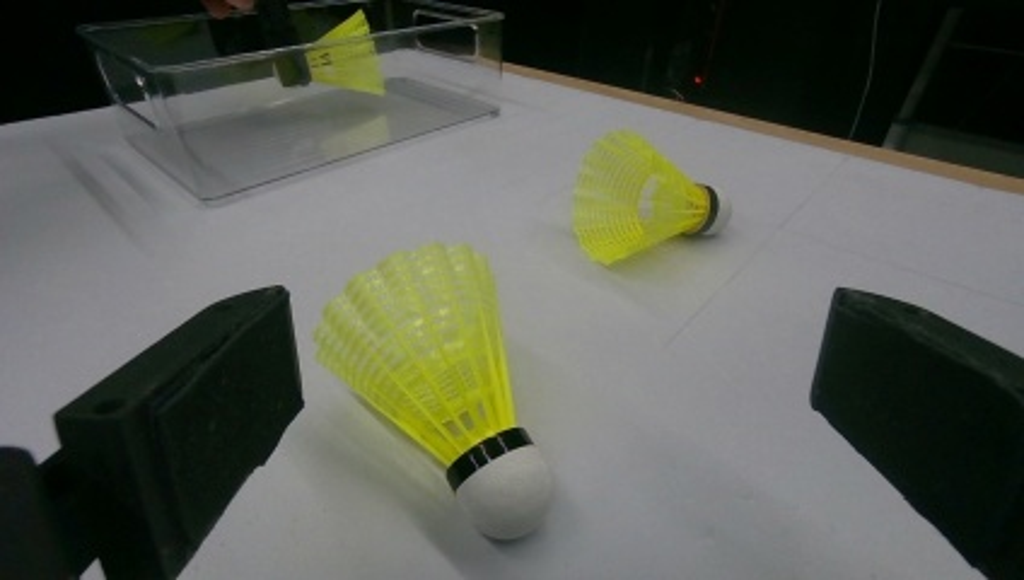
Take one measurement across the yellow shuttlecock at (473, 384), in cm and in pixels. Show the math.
Real size ≈ 7.4 cm
Edges: (365, 271), (545, 459)
Size in the image = √((545 - 365)² + (459 - 271)²) = 260 px
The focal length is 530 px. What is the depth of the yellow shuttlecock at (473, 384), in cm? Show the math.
Depth = focal length · real size / size in the image = 530 · 7.4 / 260 = 15.1 cm
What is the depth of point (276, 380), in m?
0.08
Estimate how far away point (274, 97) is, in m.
0.30
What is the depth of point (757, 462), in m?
0.17
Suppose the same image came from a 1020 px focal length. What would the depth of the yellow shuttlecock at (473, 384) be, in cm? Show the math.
Depth = focal length · real size / size in the image = 1020 · 7.4 / 260 = 29.0 cm
